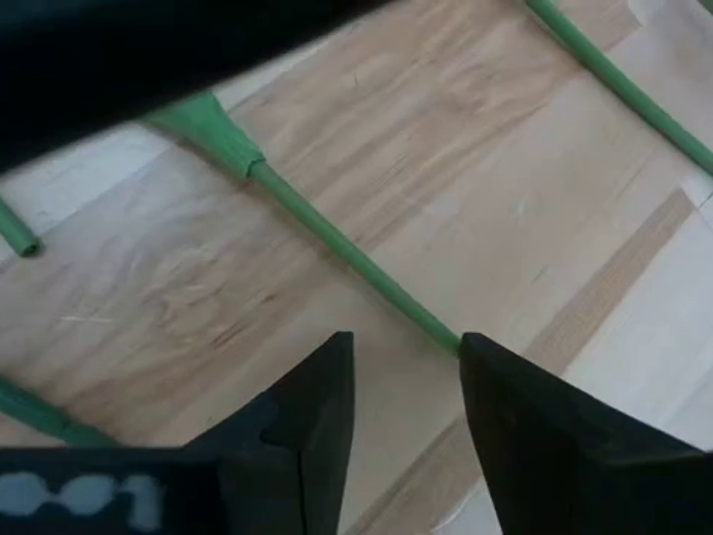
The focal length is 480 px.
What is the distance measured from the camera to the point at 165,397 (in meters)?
0.101

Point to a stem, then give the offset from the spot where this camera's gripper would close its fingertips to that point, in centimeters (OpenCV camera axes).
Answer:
(351,254), offset (-1.4, -2.3, 0.4)

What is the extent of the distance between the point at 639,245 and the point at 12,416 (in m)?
0.156

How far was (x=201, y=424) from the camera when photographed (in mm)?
102

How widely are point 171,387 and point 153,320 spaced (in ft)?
0.048

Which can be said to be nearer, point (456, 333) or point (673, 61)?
point (456, 333)

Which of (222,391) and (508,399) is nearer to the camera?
(508,399)

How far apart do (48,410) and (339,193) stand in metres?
0.075

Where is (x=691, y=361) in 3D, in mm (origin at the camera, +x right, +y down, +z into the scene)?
(96, 27, 134)

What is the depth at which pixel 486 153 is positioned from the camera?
0.125 meters

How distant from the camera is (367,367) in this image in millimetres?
112

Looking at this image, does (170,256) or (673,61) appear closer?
(170,256)

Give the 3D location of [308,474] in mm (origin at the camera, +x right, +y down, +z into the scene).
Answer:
(-6, 28, 64)

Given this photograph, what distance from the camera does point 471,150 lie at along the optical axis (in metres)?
0.124

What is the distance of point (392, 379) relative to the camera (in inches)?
4.43

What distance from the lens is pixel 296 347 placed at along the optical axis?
108 mm

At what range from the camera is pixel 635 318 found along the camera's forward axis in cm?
13.1

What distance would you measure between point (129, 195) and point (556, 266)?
105 millimetres
